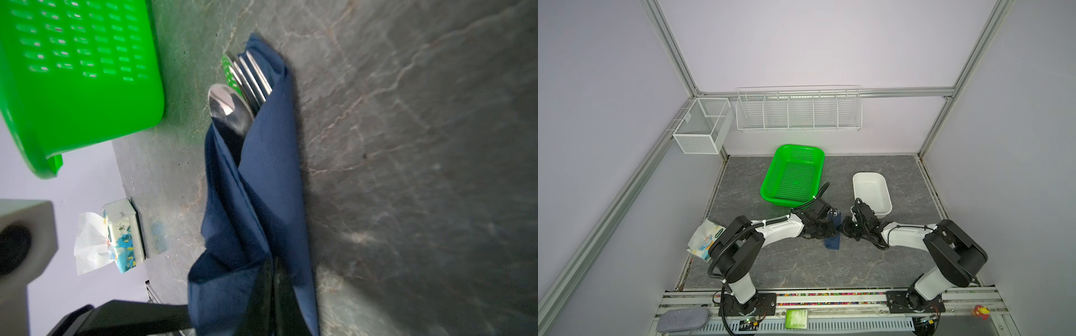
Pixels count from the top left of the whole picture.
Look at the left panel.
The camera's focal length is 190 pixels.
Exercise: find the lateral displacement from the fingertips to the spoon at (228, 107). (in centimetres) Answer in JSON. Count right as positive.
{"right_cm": -2.3}
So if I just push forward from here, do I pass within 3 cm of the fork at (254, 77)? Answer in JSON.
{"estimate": false}
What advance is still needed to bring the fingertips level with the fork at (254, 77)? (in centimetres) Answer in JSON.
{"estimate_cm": 4.4}
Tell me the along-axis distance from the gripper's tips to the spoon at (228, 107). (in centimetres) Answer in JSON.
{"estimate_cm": 4.7}
